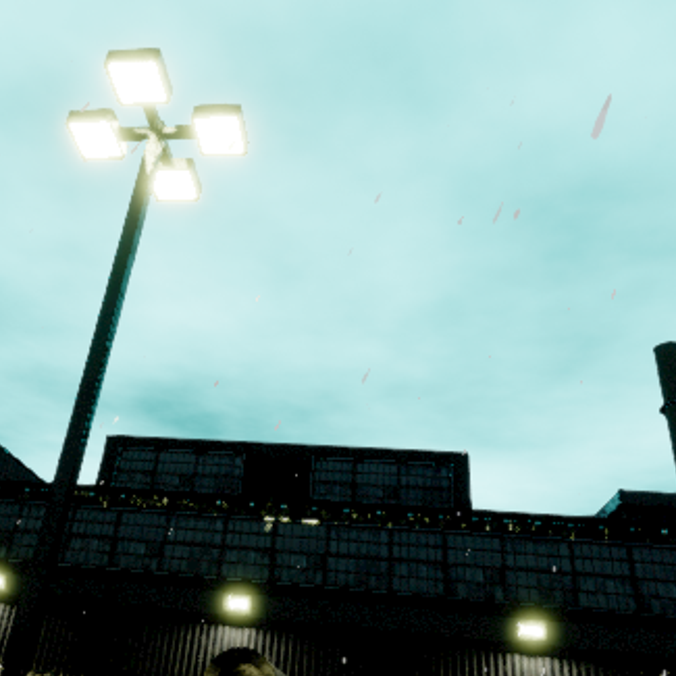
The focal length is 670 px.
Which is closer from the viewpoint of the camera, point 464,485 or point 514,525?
point 514,525

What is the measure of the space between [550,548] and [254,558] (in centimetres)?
660

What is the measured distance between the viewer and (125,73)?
8171 mm

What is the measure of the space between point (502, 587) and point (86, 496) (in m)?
10.00

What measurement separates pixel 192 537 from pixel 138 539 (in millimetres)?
1336

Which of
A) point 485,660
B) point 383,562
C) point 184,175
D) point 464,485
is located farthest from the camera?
point 464,485

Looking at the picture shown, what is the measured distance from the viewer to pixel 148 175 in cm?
854

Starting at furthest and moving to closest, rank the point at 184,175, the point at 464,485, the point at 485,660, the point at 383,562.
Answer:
the point at 464,485
the point at 383,562
the point at 485,660
the point at 184,175

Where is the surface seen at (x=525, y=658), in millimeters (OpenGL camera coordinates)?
(3745, -6545, -13933)

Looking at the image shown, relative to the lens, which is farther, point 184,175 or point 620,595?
point 620,595

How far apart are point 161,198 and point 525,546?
431 inches

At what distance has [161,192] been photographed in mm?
9939

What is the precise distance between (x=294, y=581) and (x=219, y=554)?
1.87m

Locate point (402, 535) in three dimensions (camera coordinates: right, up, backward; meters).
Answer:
(1.42, -4.55, -15.44)

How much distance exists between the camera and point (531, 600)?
1466 centimetres

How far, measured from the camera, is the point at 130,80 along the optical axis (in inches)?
325

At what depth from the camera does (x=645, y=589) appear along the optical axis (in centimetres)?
1475

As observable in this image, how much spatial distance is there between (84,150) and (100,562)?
10.2 m

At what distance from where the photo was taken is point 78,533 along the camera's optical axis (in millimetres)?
15606

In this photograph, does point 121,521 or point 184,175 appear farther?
point 121,521

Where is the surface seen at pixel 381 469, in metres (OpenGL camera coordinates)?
(1.18, -3.81, -19.46)

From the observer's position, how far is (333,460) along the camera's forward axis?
1963 cm
